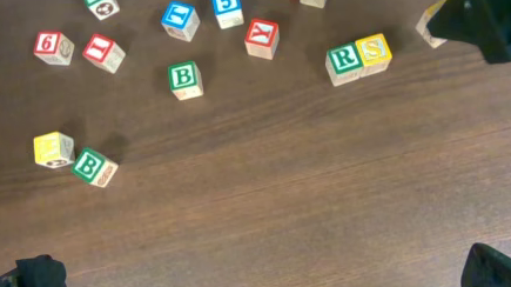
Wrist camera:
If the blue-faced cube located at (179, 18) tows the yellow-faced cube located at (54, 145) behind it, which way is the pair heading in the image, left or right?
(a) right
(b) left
(a)
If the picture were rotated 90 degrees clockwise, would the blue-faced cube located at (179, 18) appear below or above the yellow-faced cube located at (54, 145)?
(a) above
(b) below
(b)
